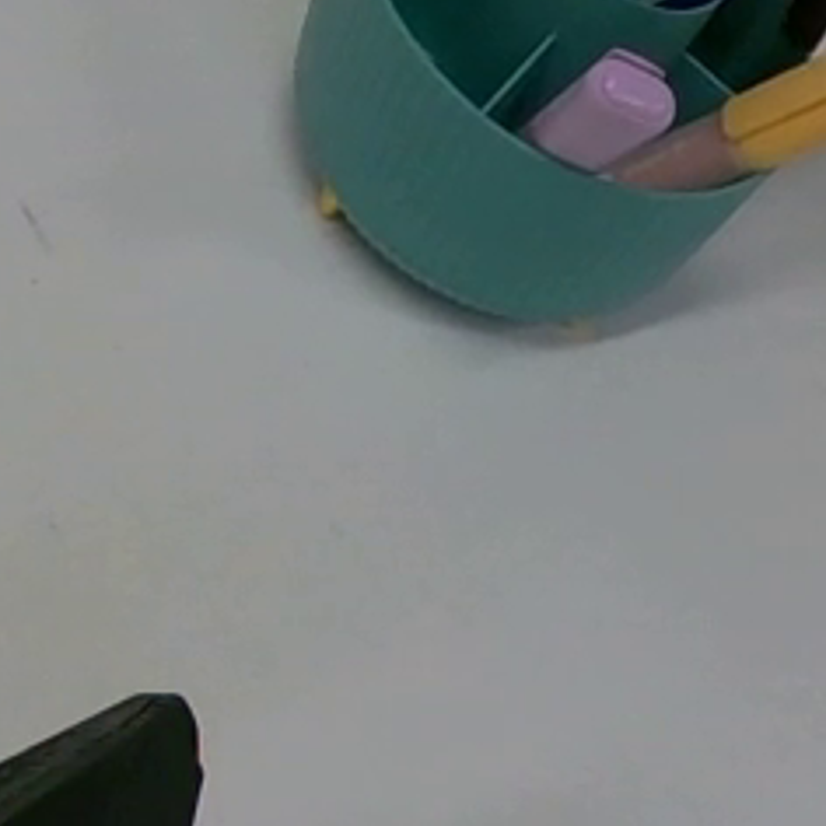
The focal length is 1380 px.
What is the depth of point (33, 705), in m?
0.351
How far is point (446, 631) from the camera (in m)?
0.411
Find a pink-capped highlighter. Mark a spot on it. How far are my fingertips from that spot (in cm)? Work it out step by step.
Where the fingertips would meet: at (560, 740), depth ≈ 14.9 cm
Pink-capped highlighter: at (621, 103), depth ≈ 33.2 cm
Ahead = object depth − fingertip depth = 33.2 − 14.9 = 18.3 cm
Right of the fingertips ≈ 0.7 cm
Down from the fingertips ≈ -13.3 cm
Total distance = √(ahead² + right² + down²) = √(18.3² + 0.7² + (-13.3)²) = 22.6 cm
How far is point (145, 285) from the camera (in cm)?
40.6
